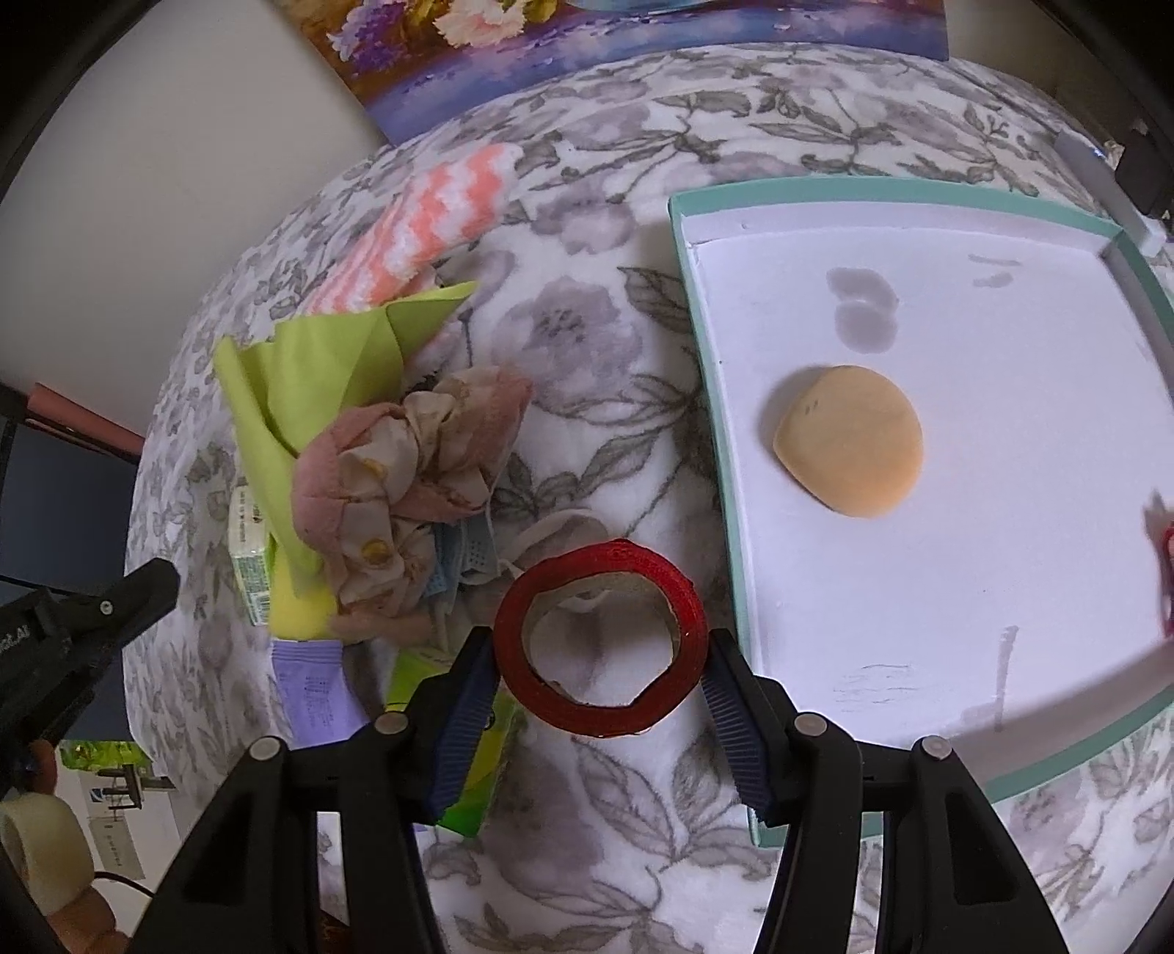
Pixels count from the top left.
Looking from the bottom of the picture upward, is the tan disc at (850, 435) seen later than the red tape roll? yes
If you covered the right half of this photo with your hand, would most of the tan disc still be visible? no
